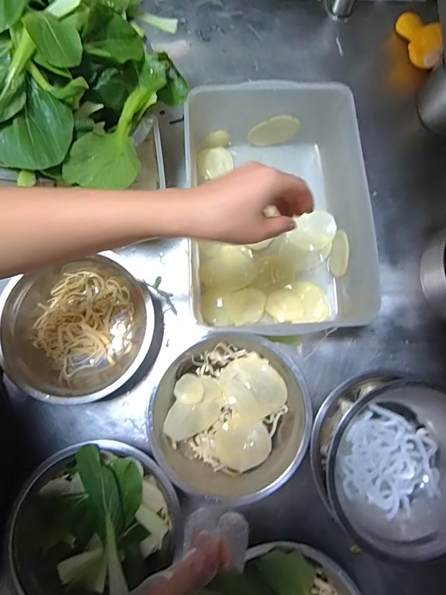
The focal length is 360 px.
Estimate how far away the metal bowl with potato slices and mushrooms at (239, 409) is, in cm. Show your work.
Edges: (232, 333), (232, 506)
Physical size ≈ 22.0 cm
Size in the image = 506 − 333 = 173 px
Depth = focal length × physical size / size in the image = 360 × 22.0 / 173 = 45.8 cm
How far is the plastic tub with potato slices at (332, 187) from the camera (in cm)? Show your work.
Edges: (281, 81), (281, 335)
Physical size ≈ 34.6 cm
Size in the image = 335 − 81 = 254 px
Depth = focal length × physical size / size in the image = 360 × 34.6 / 254 = 49.0 cm
